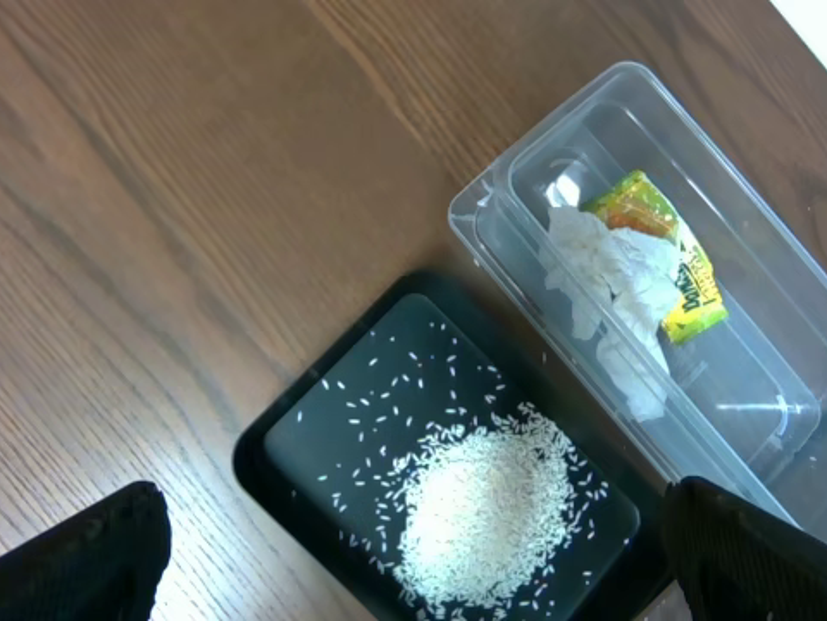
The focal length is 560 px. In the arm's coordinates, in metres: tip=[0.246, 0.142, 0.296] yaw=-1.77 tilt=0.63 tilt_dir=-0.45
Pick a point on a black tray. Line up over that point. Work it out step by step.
Black tray: at (292, 451)
Going straight down, the gripper lands at: (331, 422)
Gap right in the picture ≈ -0.027 m
Gap up in the picture ≈ -0.020 m
Picture right, in the arm's axes = (cos(yaw), sin(yaw)) = (cos(-1.77), sin(-1.77)) = (-0.198, -0.980)
Picture up, in the arm's axes = (-sin(yaw), cos(yaw)) = (0.980, -0.198)
Move = gap right × picture right + gap up × picture up = -0.027 × (-0.198, -0.980) + (-0.020) × (0.980, -0.198) = (-0.014, 0.030) m
Target = tip + move = (0.246, 0.142) + (-0.014, 0.030) = (0.232, 0.172) m
Length of the move = √((-0.014)² + 0.030²) = 0.033 m
Lined up before moving (within 0.02 m)? 0.033 ≥ 0.02, so no
